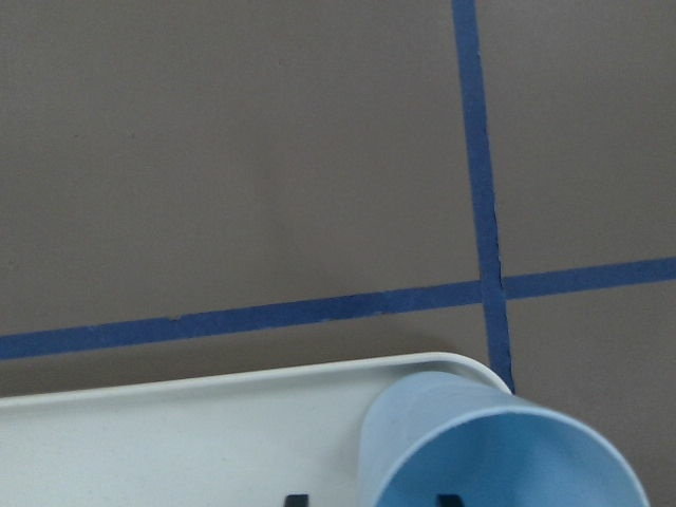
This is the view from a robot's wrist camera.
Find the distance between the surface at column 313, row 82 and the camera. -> 203 mm
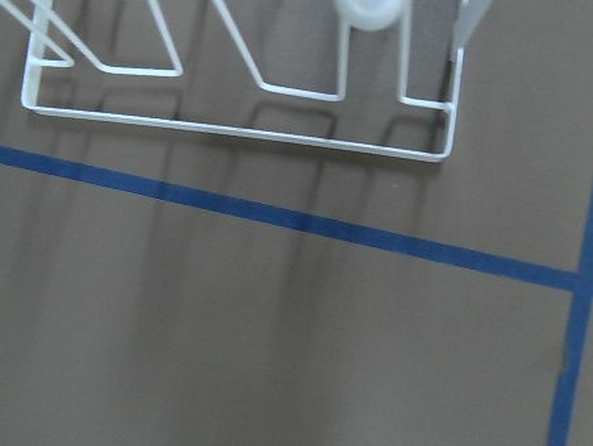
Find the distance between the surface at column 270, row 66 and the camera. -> 328 mm
